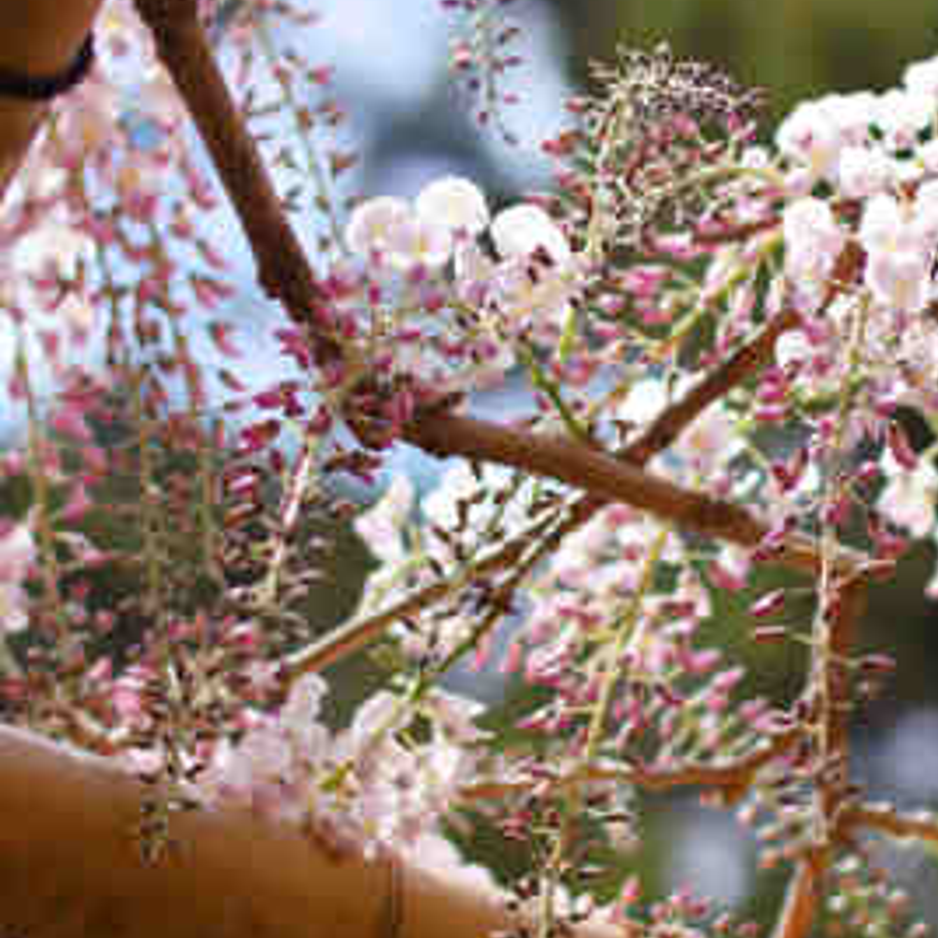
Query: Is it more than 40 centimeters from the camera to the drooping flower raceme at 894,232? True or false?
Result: true
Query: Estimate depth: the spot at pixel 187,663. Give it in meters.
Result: about 0.701 meters
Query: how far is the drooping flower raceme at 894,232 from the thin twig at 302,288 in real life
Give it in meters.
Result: about 0.146 meters
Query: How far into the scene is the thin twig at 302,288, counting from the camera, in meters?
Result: about 0.732 meters
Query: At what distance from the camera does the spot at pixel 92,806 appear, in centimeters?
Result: about 74.5 centimeters
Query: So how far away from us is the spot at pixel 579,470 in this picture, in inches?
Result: about 30.3 inches
